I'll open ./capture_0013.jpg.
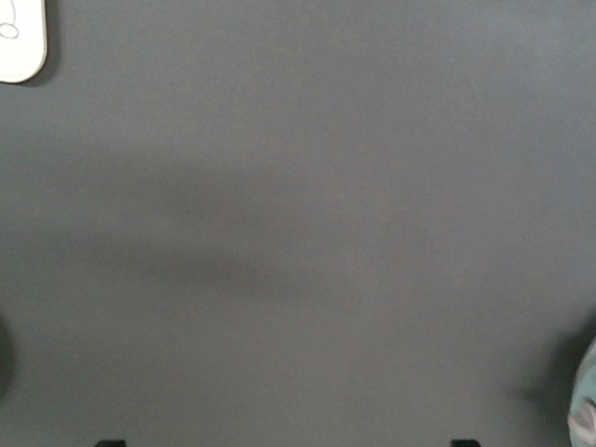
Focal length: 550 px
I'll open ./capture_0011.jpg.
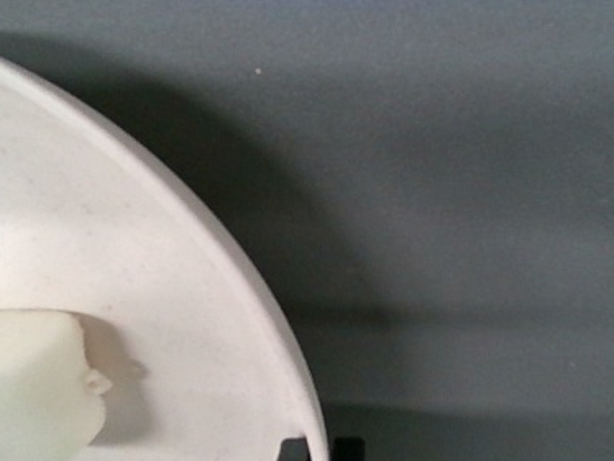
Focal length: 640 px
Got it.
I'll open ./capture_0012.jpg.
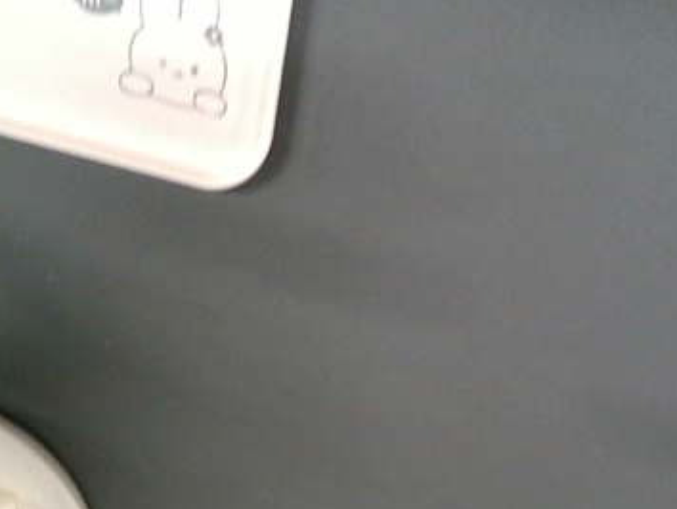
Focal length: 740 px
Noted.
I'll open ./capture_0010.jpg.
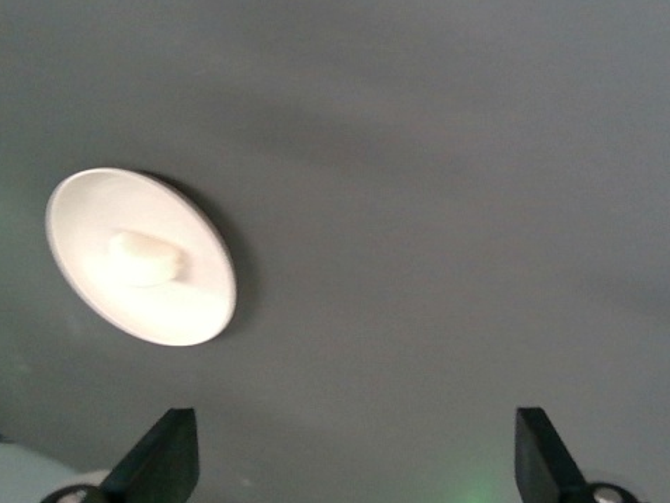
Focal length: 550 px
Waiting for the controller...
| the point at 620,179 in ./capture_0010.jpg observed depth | 14 inches |
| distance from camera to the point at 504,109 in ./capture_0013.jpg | 18 inches |
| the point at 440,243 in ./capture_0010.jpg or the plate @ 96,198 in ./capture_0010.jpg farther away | the plate @ 96,198 in ./capture_0010.jpg |
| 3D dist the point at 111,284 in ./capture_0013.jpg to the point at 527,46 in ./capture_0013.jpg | 17 inches |
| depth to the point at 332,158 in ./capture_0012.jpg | 15 inches |
